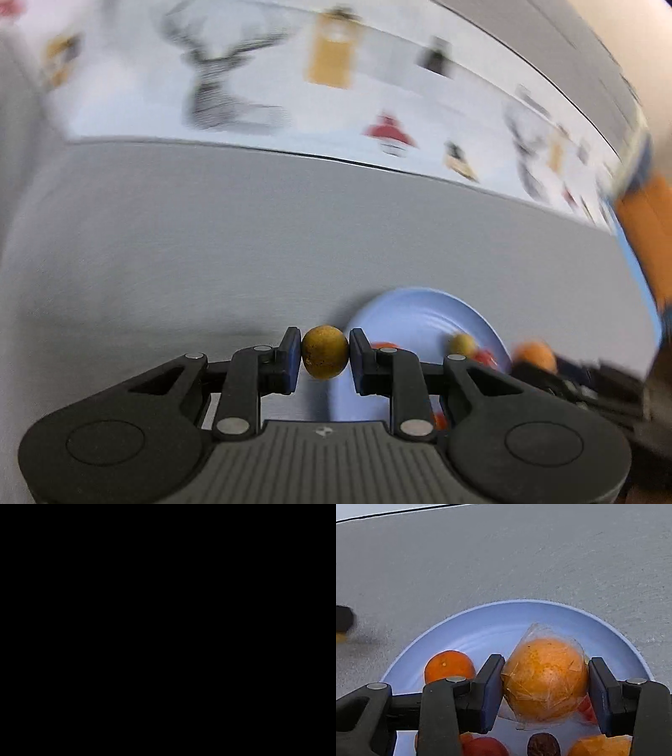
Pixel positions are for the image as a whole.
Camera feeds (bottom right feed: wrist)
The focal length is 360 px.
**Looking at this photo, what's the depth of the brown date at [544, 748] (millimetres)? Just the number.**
203

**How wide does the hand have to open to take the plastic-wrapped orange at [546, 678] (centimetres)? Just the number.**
3.3

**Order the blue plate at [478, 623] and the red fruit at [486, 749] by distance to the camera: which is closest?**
red fruit

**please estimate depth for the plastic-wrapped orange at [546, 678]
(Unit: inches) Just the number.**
5.0

